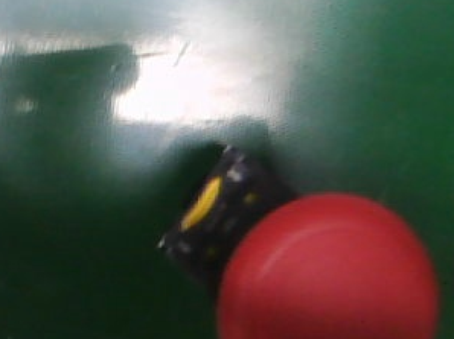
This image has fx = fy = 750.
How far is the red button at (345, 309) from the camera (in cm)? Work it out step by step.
Actual size: about 4.0 cm
Edges: (218, 309), (438, 309)
Size in pixels = 438 - 218 = 220 px
Distance = focal length * actual size / size in pixels = 750 * 4.0 / 220 = 13.6 cm
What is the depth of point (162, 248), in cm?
19.6
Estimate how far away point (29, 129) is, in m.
0.191
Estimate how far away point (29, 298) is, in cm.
19.1
